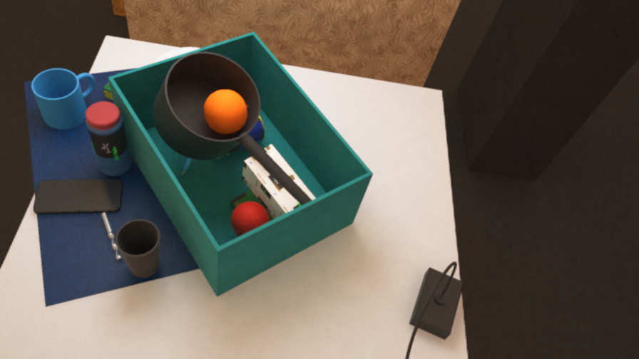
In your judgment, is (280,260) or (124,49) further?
(124,49)

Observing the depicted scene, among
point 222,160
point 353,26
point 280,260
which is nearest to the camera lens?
point 280,260

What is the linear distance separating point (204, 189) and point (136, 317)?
273 mm

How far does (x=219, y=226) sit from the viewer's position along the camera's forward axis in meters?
1.015

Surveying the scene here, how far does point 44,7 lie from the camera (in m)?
2.339

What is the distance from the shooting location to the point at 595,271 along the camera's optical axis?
2003mm

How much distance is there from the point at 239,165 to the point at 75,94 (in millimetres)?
341

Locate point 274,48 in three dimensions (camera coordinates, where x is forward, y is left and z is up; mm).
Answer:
(1483, 124, 361)

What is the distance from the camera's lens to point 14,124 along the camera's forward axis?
6.460 ft

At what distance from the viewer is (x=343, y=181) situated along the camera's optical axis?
3.341 feet

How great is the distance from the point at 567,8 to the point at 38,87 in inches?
55.41

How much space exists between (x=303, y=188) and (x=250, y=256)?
147 millimetres

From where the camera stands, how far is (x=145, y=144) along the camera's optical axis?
3.024 feet

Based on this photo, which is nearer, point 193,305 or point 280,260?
point 193,305

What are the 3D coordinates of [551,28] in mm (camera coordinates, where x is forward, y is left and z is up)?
(1650, -708, 460)

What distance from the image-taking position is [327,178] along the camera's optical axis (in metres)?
1.066

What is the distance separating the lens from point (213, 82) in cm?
103.0

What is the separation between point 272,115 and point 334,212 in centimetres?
31.0

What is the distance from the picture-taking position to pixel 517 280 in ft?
6.320

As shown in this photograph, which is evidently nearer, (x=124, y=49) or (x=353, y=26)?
(x=124, y=49)

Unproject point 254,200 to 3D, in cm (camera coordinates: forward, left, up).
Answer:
(103.3, 12.5, -4.0)

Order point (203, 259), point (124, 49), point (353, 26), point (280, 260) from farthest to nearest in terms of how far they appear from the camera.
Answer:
point (353, 26) > point (124, 49) > point (280, 260) > point (203, 259)

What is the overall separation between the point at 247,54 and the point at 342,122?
26.1cm
